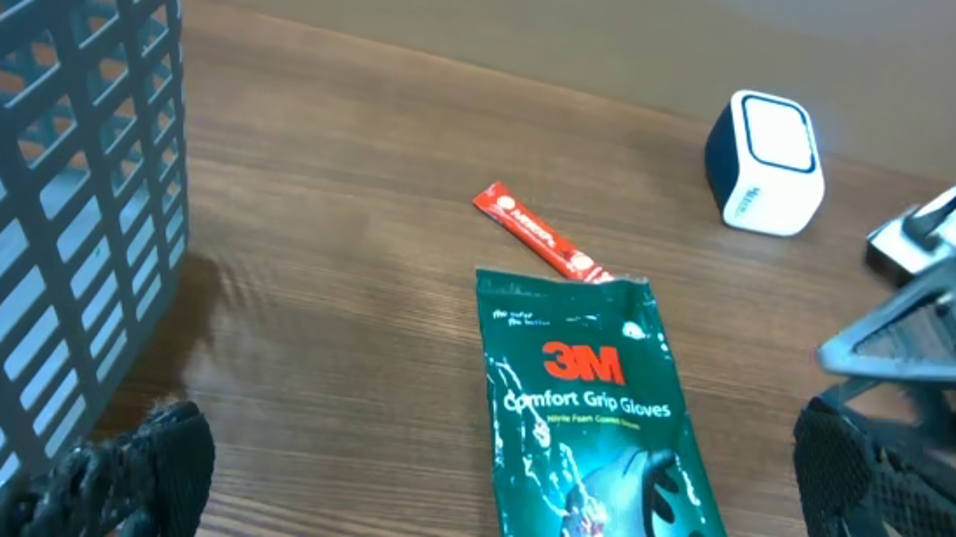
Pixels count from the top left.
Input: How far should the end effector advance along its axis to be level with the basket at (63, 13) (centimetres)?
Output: 11.0 cm
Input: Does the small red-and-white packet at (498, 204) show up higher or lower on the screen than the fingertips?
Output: higher
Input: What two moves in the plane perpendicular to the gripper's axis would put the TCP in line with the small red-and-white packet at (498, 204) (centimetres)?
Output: left: 0.7 cm, down: 11.8 cm
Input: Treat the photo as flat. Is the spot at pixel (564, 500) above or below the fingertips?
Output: below
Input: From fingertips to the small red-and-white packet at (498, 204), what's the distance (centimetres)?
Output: 38.7 cm
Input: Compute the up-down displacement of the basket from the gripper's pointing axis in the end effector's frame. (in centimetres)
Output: up: 5.7 cm
